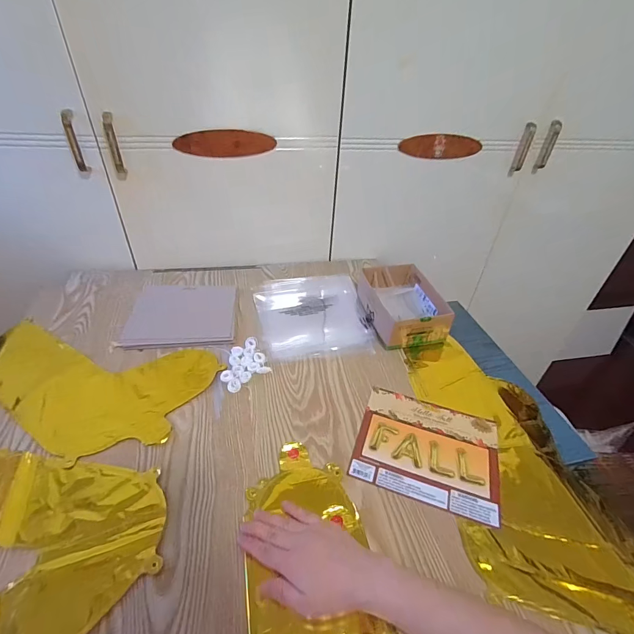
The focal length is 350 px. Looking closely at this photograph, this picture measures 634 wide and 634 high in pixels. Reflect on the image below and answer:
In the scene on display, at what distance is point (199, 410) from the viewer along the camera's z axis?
537 mm

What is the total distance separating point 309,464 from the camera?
47.9 cm

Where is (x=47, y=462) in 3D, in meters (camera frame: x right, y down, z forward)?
(-0.349, 0.188, 0.459)

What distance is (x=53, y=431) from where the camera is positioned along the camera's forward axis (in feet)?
1.61

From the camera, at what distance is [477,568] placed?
1.311ft

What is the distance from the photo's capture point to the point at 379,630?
0.34 meters

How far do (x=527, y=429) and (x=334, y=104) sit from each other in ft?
2.26

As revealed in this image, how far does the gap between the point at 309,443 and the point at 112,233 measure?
2.980 feet

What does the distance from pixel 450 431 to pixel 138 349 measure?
0.54m

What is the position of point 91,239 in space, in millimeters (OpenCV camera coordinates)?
(-648, -222, 1020)

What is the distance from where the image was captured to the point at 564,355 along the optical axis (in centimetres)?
145.9

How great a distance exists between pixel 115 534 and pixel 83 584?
0.05 metres

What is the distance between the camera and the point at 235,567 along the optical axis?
0.38m

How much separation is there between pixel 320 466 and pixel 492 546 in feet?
0.72

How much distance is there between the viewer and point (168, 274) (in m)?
0.82

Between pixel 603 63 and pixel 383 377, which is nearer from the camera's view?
pixel 383 377

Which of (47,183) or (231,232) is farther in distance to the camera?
(47,183)

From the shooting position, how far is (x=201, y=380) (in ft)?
1.90

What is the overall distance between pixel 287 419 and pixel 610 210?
128.0 centimetres

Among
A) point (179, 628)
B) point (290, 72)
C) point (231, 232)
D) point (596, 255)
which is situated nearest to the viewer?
point (179, 628)

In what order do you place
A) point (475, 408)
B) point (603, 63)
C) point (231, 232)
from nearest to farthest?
point (475, 408) → point (231, 232) → point (603, 63)

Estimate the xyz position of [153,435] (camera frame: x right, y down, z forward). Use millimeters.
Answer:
(-229, 167, 497)
